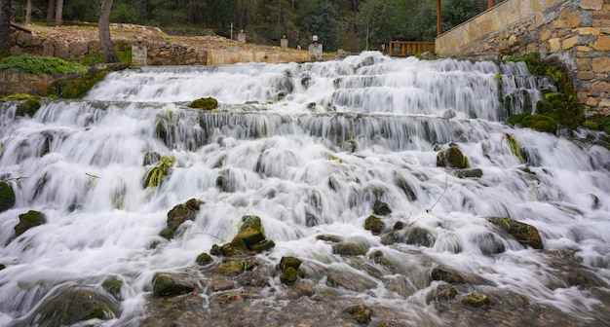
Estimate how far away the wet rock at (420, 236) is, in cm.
473.4
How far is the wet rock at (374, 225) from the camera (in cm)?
506.6
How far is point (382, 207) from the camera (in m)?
5.504
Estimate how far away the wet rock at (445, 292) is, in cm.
346.3
